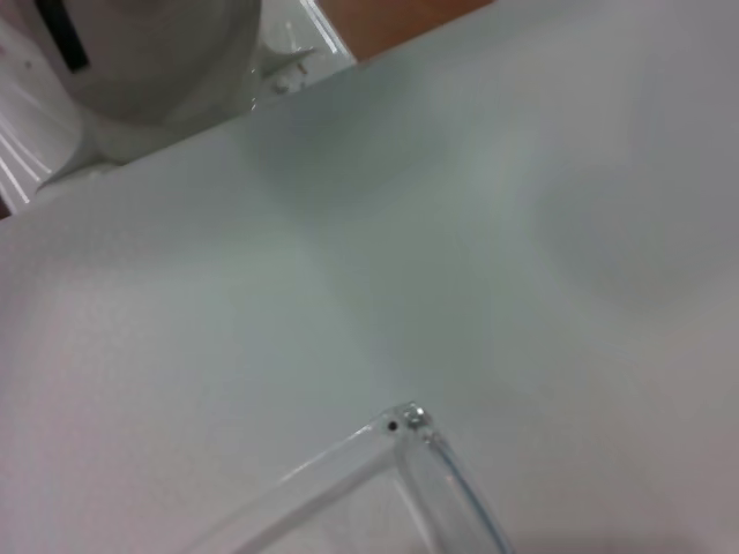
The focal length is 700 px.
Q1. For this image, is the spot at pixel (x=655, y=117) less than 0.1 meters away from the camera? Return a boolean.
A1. false

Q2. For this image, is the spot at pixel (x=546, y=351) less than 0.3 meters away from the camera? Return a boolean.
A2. true

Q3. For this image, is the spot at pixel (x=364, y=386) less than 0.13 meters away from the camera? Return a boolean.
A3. false

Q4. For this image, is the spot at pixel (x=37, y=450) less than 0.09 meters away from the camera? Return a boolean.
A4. false

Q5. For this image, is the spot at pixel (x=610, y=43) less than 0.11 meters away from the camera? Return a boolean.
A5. false

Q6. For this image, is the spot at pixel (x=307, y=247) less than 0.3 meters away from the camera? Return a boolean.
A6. true

